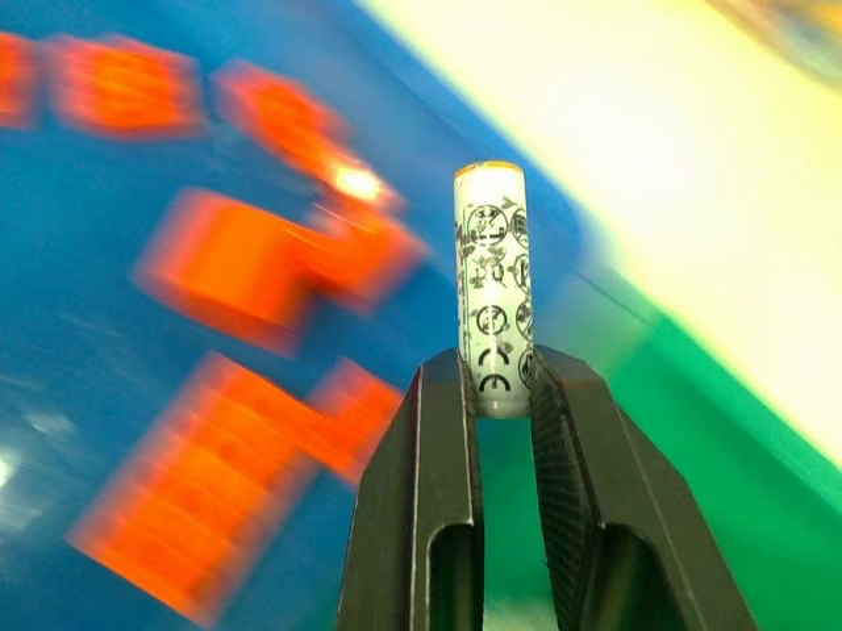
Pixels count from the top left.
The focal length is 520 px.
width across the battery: 0.5 inches.
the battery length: 1.9 inches.
